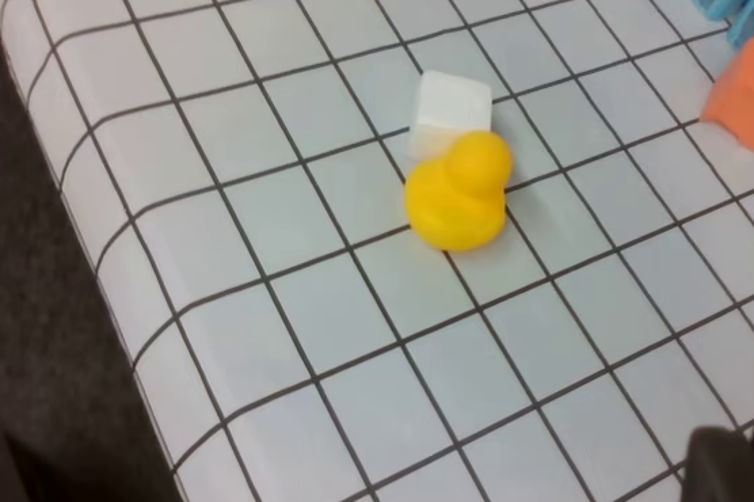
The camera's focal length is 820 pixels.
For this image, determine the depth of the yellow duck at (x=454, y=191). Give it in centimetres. 34.7 centimetres
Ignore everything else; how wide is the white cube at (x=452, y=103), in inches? 1.3 inches
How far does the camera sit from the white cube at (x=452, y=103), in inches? 14.4 inches
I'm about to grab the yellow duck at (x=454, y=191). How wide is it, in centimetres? 4.2 centimetres
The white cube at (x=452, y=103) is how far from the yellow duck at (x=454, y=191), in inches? 1.8 inches
